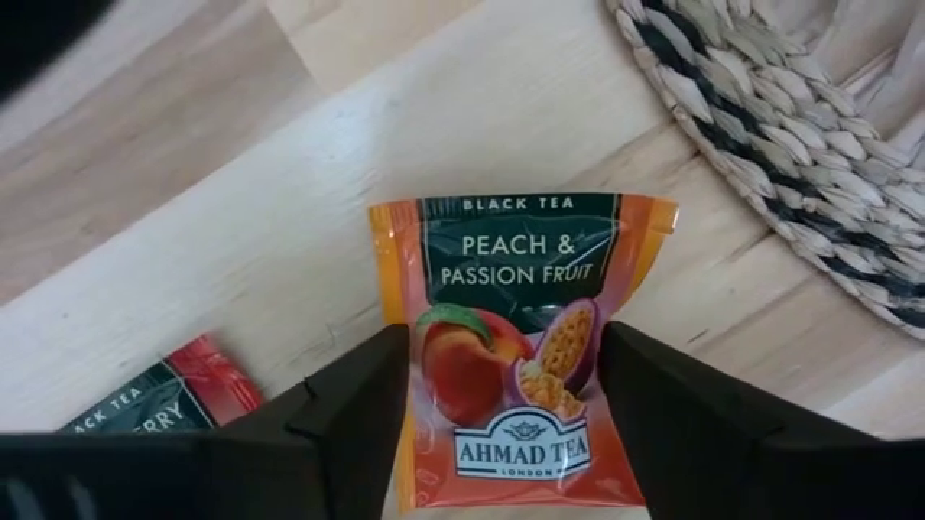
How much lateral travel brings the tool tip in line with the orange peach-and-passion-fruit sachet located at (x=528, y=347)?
0.3 cm right

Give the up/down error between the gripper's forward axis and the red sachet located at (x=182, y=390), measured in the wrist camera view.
0.8 cm down

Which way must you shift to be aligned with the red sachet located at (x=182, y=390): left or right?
Left

